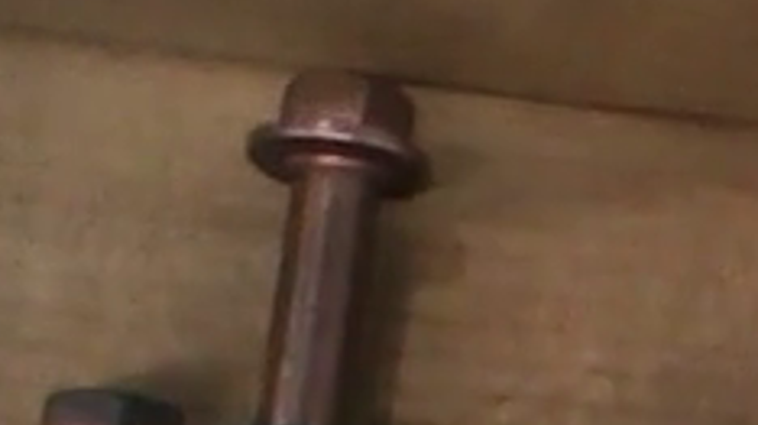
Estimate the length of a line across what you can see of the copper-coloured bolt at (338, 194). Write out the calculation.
True size ≈ 3.8 cm
Opposite edges: (338, 72), (338, 416)
Size in pixels = 416 − 72 = 344 px
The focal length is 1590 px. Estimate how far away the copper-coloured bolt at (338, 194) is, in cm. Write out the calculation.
Depth = focal length × true size ÷ size in pixels = 1590 × 3.8 ÷ 344 = 17.6 cm
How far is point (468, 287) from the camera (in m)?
0.18
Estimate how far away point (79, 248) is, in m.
0.18
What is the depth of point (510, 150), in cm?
18.8
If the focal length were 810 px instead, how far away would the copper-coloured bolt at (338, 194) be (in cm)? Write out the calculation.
Depth = focal length × true size ÷ size in pixels = 810 × 3.8 ÷ 344 = 8.9 cm
